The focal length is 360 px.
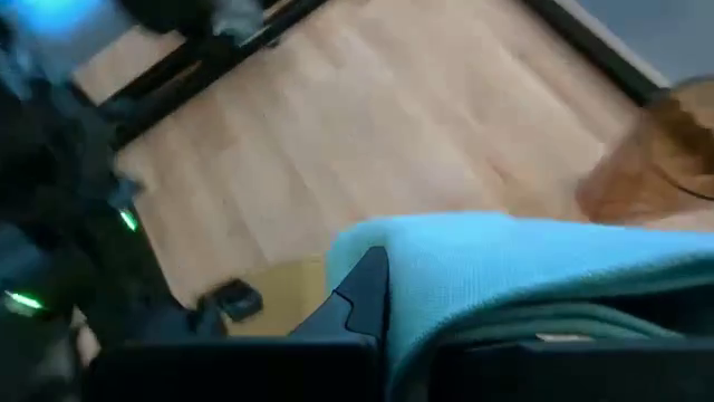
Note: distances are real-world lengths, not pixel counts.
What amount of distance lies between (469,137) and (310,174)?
0.199 m

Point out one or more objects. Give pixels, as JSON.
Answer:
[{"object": "teal napkin", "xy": [524, 262]}]

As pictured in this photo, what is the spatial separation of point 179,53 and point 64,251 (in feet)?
1.411

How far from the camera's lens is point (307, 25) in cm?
52.2

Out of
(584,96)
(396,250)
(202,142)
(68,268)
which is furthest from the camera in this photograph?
(202,142)

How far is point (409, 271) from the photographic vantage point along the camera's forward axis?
85 mm

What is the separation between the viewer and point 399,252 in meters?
0.095

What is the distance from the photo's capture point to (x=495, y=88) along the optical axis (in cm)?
44.2

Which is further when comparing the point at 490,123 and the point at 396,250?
the point at 490,123

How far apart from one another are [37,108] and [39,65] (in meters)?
0.034

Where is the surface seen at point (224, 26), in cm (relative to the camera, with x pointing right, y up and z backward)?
(-17.6, 23.7, -48.1)

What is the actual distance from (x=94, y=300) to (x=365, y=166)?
0.989 feet

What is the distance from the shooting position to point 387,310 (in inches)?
2.86

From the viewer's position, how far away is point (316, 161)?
46.2cm

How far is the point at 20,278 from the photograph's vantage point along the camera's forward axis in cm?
18.8

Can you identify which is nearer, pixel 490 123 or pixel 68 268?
pixel 68 268

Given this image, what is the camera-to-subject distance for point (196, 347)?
0.034 meters

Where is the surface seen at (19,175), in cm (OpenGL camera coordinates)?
(-18.8, 1.5, -20.0)
